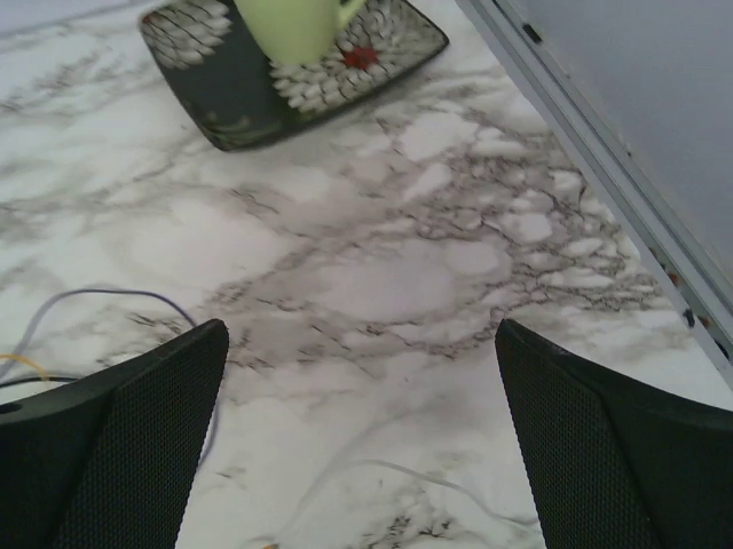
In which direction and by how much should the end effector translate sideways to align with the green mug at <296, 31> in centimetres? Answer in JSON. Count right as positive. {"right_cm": -4.7}
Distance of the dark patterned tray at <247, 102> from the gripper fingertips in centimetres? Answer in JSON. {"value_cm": 25.2}
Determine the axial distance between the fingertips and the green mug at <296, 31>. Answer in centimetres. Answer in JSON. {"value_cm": 26.1}
